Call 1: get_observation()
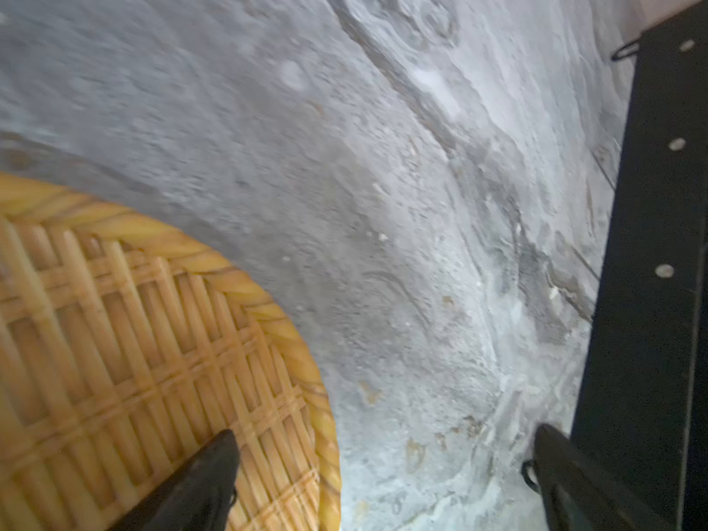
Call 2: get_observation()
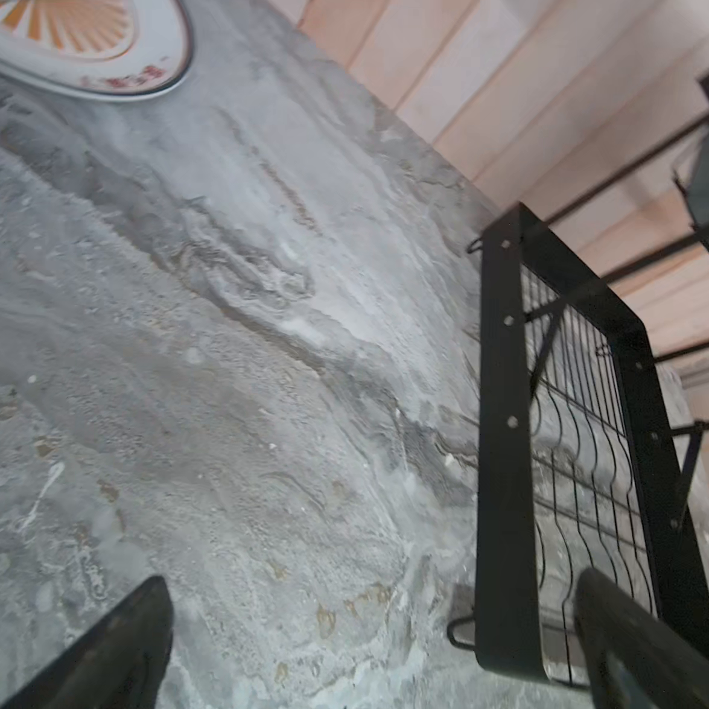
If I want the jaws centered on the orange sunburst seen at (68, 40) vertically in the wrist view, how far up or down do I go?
145 mm up
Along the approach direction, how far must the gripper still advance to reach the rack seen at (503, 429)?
201 mm
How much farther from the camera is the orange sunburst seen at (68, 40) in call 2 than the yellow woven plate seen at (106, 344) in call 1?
181 mm
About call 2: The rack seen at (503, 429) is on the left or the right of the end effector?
right
